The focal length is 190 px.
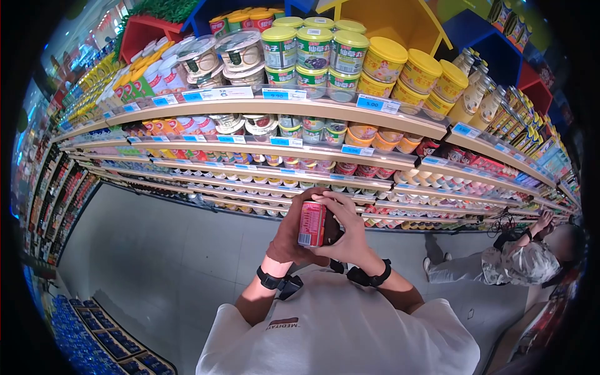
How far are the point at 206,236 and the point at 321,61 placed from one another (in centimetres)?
171.2

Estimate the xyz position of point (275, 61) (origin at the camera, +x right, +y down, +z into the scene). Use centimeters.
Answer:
(-5.4, -23.5, 30.4)

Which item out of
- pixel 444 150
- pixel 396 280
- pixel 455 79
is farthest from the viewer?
pixel 444 150

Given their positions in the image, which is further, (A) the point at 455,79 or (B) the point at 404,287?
(B) the point at 404,287

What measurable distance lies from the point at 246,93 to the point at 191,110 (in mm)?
222

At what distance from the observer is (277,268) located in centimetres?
38.9

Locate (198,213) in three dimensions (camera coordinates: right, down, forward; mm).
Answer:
(-1020, 265, 1652)

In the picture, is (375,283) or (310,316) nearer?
(310,316)

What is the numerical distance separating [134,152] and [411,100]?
1.199 m

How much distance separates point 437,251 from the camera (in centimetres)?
143.0

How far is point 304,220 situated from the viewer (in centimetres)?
36.7

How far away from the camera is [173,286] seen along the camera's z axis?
119.2 centimetres

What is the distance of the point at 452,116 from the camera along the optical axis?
1.150ft

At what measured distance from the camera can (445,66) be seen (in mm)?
262

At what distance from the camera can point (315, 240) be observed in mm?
359

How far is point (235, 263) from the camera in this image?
1.466 meters

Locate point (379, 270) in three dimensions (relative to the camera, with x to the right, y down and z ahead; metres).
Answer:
(0.168, 0.188, 0.374)

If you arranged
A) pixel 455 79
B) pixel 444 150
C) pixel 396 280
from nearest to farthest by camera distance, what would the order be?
pixel 455 79 < pixel 396 280 < pixel 444 150

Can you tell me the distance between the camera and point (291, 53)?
0.964 ft

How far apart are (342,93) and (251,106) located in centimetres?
23.1

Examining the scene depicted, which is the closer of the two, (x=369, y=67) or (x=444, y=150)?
(x=369, y=67)

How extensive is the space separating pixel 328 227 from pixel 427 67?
1.274ft

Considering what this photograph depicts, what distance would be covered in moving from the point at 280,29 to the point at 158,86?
1.121 feet
